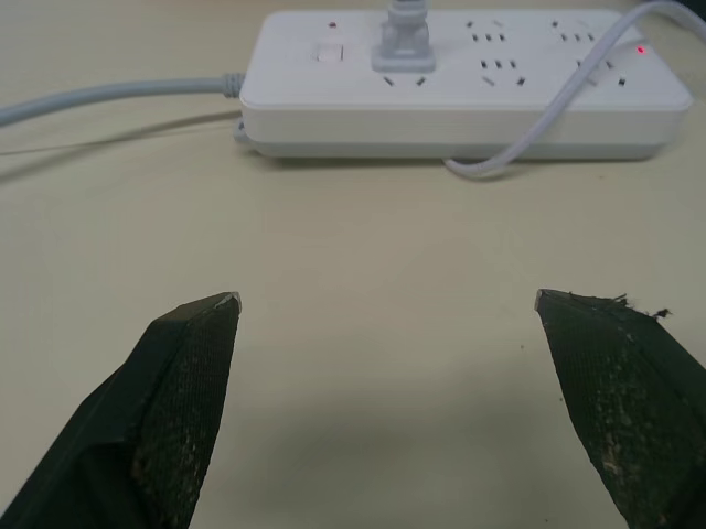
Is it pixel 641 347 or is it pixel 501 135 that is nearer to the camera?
pixel 641 347

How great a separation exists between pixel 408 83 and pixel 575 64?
0.081 metres

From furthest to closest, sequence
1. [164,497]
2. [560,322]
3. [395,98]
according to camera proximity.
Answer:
[395,98] → [560,322] → [164,497]

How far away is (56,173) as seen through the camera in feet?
0.687

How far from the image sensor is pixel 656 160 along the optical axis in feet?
0.671

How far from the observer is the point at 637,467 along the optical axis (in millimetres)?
67

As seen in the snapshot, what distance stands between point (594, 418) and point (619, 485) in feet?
0.037

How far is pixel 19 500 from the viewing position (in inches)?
2.13

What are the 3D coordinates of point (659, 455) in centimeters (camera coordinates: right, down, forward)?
(4.5, 2.8, 6.3)

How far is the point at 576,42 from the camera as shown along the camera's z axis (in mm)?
213

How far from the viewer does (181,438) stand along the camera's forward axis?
69 mm

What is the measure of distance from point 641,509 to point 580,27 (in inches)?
9.30

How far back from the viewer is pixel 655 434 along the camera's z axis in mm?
64

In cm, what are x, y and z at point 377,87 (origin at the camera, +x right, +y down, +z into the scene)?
(1.1, -7.8, 18.9)

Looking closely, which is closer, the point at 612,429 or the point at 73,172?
the point at 612,429

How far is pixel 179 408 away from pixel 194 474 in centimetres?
1.4

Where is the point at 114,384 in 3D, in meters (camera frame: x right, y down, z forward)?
(-0.035, 0.017, 0.063)

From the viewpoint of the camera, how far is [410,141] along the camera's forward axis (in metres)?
0.197

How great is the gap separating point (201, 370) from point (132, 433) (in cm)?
2.1

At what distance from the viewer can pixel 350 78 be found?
0.644 ft

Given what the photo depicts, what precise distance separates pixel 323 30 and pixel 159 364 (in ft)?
0.693

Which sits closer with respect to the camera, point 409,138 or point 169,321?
point 169,321

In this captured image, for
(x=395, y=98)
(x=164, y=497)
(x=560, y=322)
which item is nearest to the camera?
(x=164, y=497)
